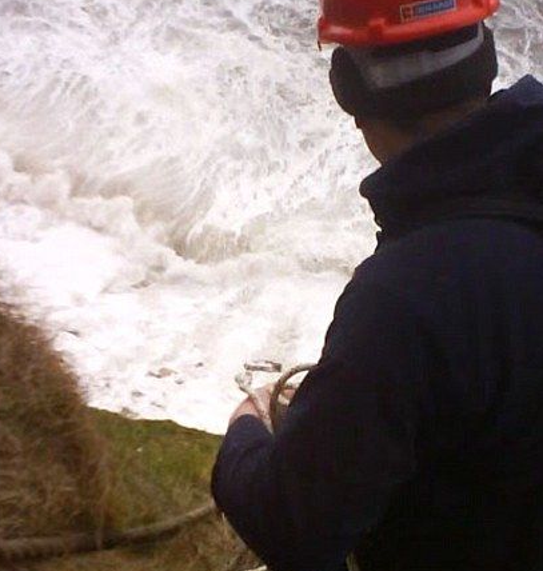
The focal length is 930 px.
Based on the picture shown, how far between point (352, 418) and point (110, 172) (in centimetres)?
582

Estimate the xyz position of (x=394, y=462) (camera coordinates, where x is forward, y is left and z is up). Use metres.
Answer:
(1.82, -0.24, -0.35)

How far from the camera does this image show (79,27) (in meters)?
9.13

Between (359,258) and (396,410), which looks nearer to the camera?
(396,410)

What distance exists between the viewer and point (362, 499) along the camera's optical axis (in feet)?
6.03

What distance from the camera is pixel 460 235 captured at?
1791mm

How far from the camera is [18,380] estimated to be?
9.83 feet

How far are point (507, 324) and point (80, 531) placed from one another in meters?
1.58

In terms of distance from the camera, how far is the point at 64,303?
5.47 m

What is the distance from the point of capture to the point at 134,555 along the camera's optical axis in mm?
2887

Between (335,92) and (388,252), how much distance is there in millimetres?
498

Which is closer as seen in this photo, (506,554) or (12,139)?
(506,554)

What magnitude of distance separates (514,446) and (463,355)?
0.30 meters

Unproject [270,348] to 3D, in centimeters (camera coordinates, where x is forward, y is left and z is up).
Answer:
(569, 1, -39)

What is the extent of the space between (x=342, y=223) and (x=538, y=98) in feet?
17.4

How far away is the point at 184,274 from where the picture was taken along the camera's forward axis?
629cm

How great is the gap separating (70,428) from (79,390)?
0.24 meters

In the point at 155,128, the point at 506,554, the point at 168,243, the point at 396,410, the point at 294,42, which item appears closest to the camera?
the point at 396,410

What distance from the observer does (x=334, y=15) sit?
7.12 feet

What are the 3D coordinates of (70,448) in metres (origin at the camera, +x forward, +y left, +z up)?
(2.93, 0.64, -0.52)

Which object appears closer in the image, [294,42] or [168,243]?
[168,243]

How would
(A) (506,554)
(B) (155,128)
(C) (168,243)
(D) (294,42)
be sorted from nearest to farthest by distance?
(A) (506,554) < (C) (168,243) < (B) (155,128) < (D) (294,42)

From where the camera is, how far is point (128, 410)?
4.55m
